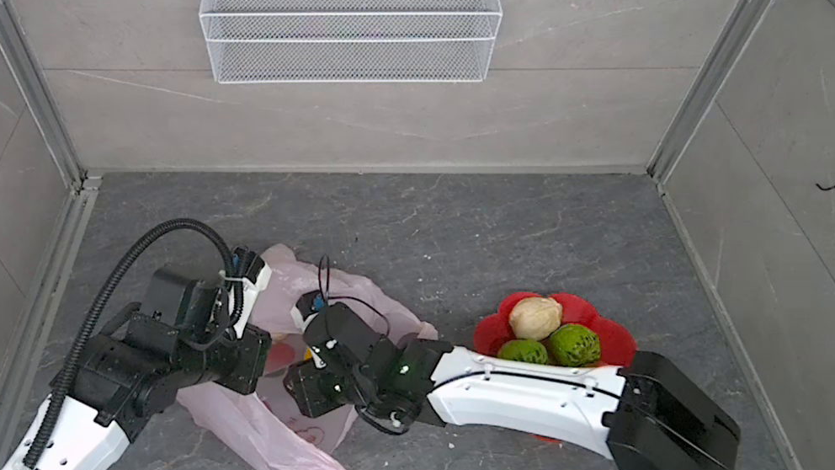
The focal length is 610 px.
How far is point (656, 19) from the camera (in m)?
1.039
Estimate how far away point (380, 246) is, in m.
1.116
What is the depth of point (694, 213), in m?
1.200
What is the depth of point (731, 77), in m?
1.063
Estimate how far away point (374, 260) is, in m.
1.097
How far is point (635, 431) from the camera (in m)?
0.459
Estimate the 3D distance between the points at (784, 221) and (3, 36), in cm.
127.2
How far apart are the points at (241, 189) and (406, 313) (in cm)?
50.6
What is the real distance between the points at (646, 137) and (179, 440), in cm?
101.9
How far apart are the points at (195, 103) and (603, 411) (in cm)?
89.3
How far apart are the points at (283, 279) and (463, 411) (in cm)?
32.3
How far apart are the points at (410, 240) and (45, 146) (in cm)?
71.7
